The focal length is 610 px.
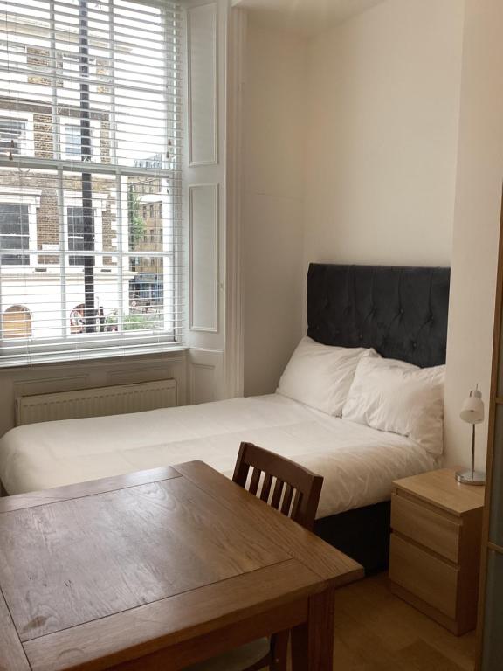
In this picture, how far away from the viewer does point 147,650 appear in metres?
1.07

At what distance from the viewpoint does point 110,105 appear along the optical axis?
3.48 meters

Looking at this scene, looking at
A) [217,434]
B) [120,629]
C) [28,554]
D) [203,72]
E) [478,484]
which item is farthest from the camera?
[203,72]

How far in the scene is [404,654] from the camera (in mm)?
2172

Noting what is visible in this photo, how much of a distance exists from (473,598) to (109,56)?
3279mm

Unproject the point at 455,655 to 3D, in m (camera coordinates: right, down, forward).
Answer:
(0.73, 1.15, 2.18)

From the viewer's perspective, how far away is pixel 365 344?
11.2 feet

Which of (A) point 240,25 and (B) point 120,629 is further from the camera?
(A) point 240,25

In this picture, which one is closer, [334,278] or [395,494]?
[395,494]

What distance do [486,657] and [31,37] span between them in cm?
346

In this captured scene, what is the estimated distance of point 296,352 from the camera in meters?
3.77

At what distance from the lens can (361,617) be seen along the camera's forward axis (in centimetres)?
240

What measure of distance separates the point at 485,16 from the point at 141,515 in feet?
7.51

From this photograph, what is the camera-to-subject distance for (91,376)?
3510 millimetres

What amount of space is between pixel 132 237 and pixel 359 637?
2.46 meters

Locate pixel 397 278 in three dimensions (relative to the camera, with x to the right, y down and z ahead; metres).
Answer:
(0.76, -0.30, 3.17)

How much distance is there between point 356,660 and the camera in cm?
213

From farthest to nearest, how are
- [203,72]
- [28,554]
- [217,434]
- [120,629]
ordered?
[203,72], [217,434], [28,554], [120,629]

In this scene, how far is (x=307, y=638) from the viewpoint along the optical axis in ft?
4.40

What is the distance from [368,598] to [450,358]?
108 cm

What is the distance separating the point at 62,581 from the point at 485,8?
2532 millimetres

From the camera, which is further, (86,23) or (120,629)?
(86,23)

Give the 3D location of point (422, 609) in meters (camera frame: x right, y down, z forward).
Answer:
(0.68, 1.09, 2.42)
